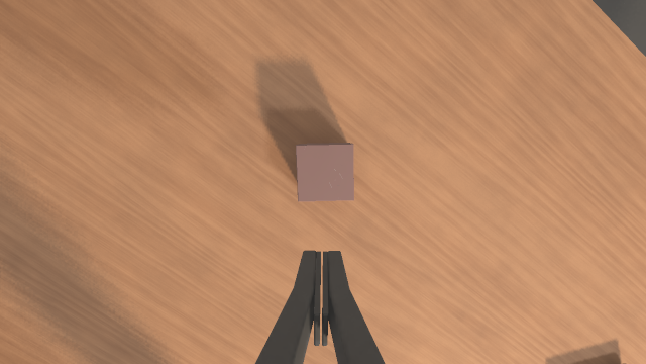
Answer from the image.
Distance from the claw tips to the block located at column 325, row 172 is estimated at 8.5 cm.
To grasp the point at column 413, row 44, the jaws have to slide right.
The point at column 241, row 103 sits 20.7 cm from the camera.
The point at column 413, row 44 is at a depth of 20.2 cm.
Before approaching the point at column 645, row 293, the arm must first move 30.7 cm right and 12.9 cm down.
The fingertips would draw level with the point at column 645, row 293 after a forward move of 9.2 cm.
The alignment correction needed for the point at column 241, row 103 in the tool frame is 6.7 cm left and 3.7 cm up.
